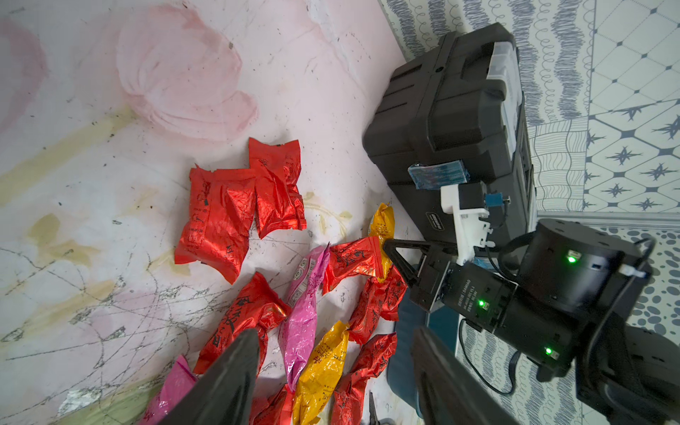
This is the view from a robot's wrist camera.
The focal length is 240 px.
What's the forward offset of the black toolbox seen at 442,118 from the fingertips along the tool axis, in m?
Around 0.236 m forward.
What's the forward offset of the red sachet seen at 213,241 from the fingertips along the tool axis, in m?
Around 0.097 m forward.
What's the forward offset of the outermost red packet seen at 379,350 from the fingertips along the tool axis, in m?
Around 0.162 m forward.
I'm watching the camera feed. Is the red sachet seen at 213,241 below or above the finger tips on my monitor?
The red sachet seen at 213,241 appears above the finger tips in the photo.
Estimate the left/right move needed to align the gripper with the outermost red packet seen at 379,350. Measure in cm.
Just about 6.5 cm to the right.
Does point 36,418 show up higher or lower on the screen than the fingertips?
Point 36,418 is lower in the frame.
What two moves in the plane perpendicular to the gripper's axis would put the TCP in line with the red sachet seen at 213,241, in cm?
Aligning the claw with the red sachet seen at 213,241 in the gripper frame takes 9.8 cm to the left and 2.2 cm down.
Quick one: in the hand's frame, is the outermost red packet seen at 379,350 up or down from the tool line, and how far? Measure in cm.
Go 24.8 cm down.
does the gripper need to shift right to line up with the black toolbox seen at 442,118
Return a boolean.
true
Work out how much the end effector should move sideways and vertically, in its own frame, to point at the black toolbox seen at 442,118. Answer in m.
Move 0.128 m to the right and 0.048 m up.
